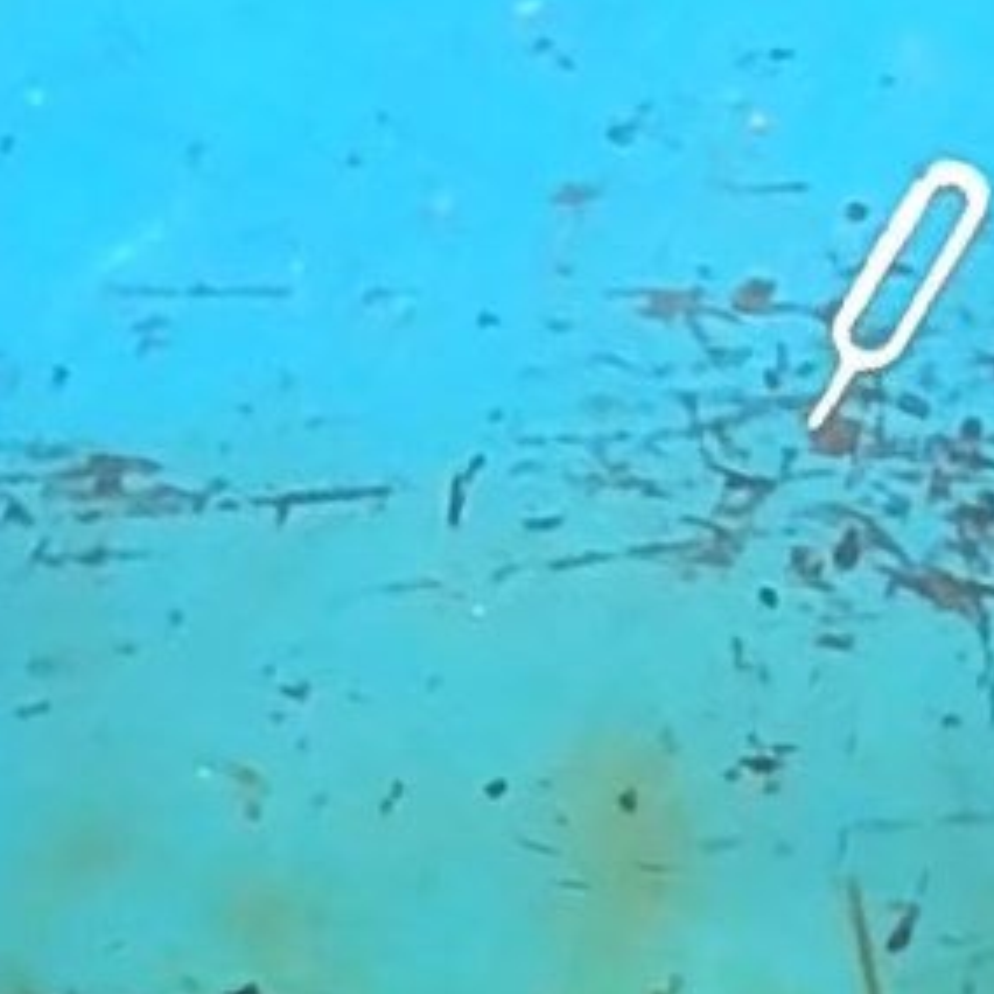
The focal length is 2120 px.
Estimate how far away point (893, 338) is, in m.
0.223
